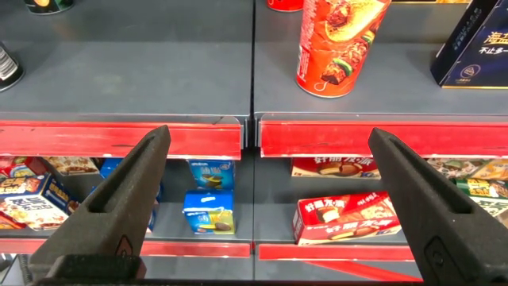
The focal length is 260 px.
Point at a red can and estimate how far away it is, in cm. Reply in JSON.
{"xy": [337, 44], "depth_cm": 23.3}
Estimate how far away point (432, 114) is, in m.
0.263
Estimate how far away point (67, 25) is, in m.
0.394
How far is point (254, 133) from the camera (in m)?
0.275
